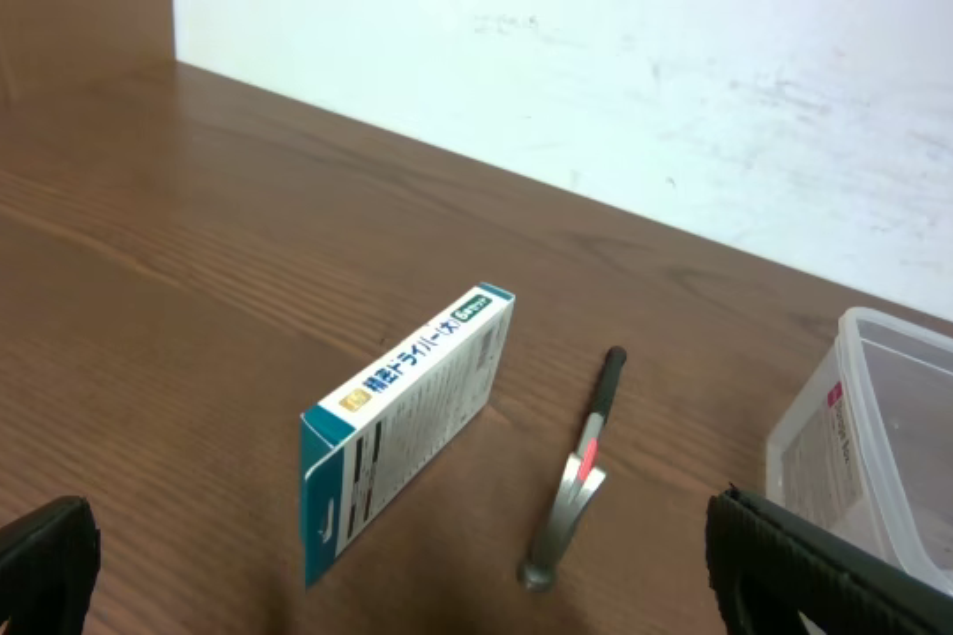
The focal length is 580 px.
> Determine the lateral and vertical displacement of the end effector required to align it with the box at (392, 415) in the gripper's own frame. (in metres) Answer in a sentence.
Aligning the claw with the box at (392, 415) in the tool frame takes 0.011 metres to the left and 0.062 metres down.
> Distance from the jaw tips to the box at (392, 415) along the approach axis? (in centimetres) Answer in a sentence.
Counting only the direction the gripper points, the box at (392, 415) is ahead of the jaw tips by 11.6 centimetres.
